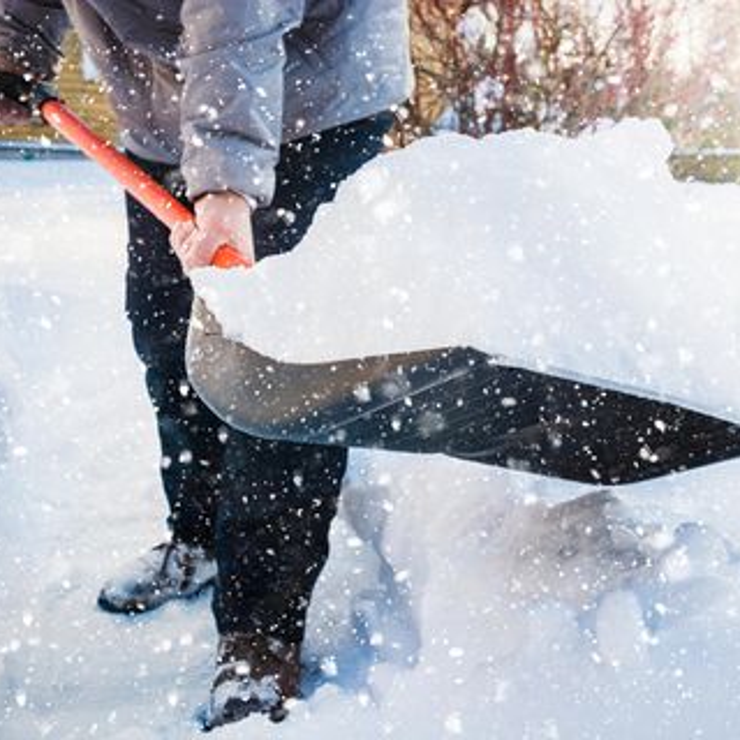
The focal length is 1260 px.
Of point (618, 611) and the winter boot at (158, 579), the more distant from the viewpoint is the winter boot at (158, 579).
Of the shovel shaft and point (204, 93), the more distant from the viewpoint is the shovel shaft.
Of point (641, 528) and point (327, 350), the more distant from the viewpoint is point (641, 528).
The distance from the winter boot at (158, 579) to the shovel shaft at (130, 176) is 0.65 m.
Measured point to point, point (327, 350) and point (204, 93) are 0.36 m apart.
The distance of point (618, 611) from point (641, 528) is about 0.22 m.
